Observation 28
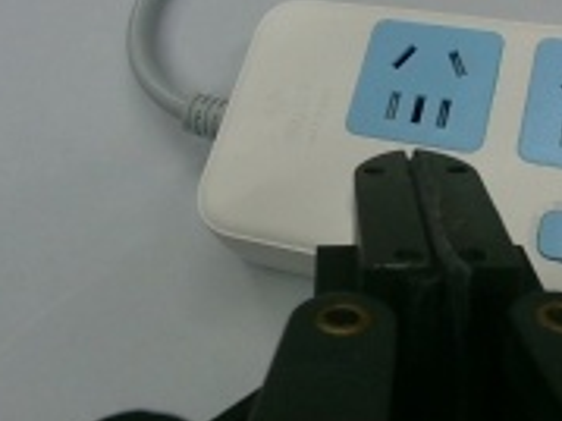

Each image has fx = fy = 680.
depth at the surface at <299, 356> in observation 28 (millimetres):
68
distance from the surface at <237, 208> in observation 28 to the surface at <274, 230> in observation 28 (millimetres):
12
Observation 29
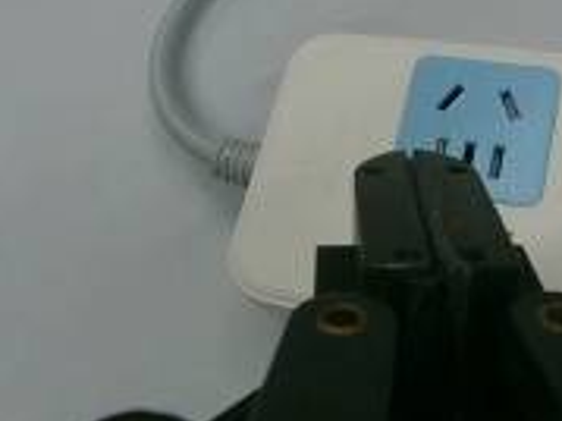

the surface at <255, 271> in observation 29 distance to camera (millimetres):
157
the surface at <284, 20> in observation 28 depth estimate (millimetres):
185
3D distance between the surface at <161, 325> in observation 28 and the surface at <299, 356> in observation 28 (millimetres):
135
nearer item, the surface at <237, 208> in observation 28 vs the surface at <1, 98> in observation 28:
surface at <237, 208> in observation 28
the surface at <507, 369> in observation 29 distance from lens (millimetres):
73
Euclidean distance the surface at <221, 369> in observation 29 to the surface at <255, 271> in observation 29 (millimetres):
40
